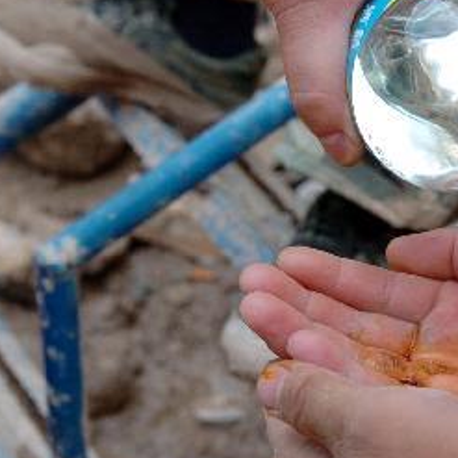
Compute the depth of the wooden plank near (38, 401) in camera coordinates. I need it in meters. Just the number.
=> 1.303
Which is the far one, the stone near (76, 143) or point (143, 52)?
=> stone near (76, 143)
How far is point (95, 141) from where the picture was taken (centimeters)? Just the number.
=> 162.6
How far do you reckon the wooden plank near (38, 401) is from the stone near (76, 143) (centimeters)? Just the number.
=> 37.2
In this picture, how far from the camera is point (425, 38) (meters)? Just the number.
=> 1.041
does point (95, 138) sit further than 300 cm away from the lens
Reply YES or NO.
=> NO
